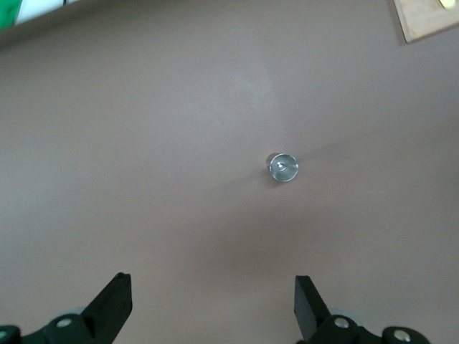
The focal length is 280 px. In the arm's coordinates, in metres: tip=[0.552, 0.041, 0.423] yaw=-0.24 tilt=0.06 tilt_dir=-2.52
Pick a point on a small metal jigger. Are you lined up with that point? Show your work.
Small metal jigger: at (284, 167)
Going straight down, the gripper lands at: (235, 177)
Gap right in the picture ≈ 0.102 m
Gap up in the picture ≈ 0.021 m
Picture right, in the arm's axes = (cos(yaw), sin(yaw)) = (cos(-0.24), sin(-0.24)) = (0.971, -0.238)
Picture up, in the arm's axes = (-sin(yaw), cos(yaw)) = (0.238, 0.971)
Move = gap right · picture right + gap up · picture up = 0.102 · (0.971, -0.238) + 0.021 · (0.238, 0.971) = (0.104, -0.004) m
Target = tip + move = (0.552, 0.041) + (0.104, -0.004) = (0.656, 0.037) m
Length of the move = √(0.104² + (-0.004)²) = 0.104 m
Lined up (within 0.02 m)? 0.104 ≥ 0.02, so no
